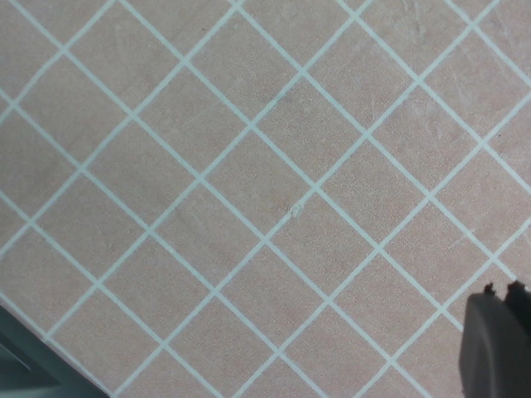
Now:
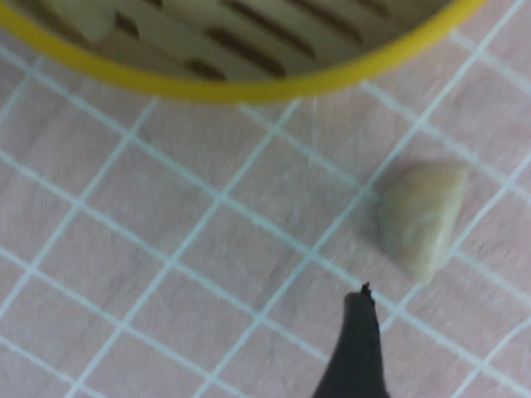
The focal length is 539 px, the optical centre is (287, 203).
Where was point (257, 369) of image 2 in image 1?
[401, 2]
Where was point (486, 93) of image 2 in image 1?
out of view
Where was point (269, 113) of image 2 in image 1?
out of view
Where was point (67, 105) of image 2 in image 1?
out of view
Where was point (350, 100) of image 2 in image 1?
out of view
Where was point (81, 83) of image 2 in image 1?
out of view
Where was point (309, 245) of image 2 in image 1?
out of view
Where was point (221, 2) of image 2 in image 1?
out of view
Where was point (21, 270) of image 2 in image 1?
out of view
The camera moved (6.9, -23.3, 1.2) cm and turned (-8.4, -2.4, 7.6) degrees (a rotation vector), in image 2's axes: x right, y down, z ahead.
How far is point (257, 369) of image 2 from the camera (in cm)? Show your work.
Same point in image 1: (401, 2)
Lens distortion: small
Corrected for the turn = (401, 2) rotated by (8.4, 2.4, -7.6) degrees = (398, -113)
Shift in y = -113 − 369 = -482 px
Pixels from centre = -113 − 203 = -316 px
Depth = (focal length × move down − pixels from centre × move ahead) / shift = (539 × (-23.3) − (-316) × 1.2) / (-482) = (-12558.7 − (-379.2)) / (-482) = -12179.5 / (-482) = 25.3 cm
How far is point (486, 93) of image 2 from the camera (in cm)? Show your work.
Same point in image 1: out of view, so can't triangulate
Estimated depth ≈ 23.4 cm
